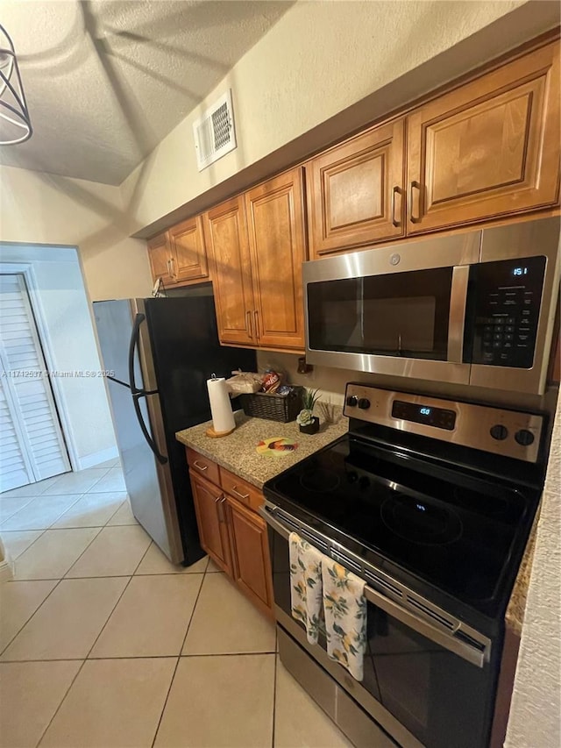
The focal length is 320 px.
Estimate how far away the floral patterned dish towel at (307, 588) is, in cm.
105.4
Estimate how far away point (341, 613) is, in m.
0.94
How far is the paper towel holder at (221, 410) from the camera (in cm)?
172.9
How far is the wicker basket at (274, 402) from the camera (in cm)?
183.9
